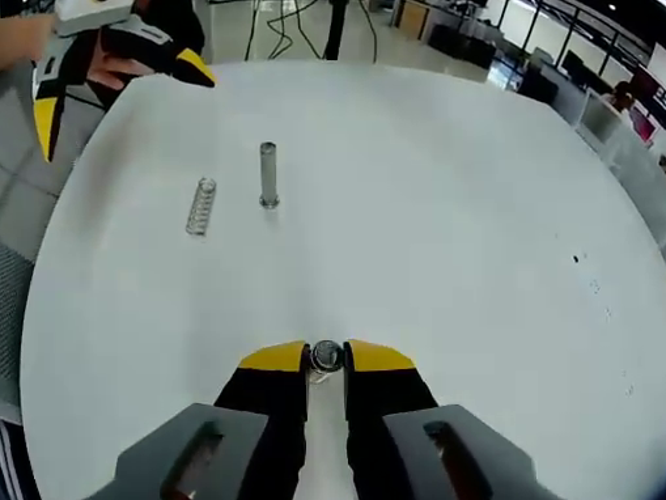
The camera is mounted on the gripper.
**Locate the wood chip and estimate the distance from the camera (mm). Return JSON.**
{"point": null, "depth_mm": null}

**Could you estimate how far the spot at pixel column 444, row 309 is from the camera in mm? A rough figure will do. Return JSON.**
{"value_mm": 193}

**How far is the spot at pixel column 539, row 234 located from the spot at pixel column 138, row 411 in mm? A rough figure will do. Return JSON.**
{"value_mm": 403}

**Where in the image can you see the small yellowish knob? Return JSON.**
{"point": null}

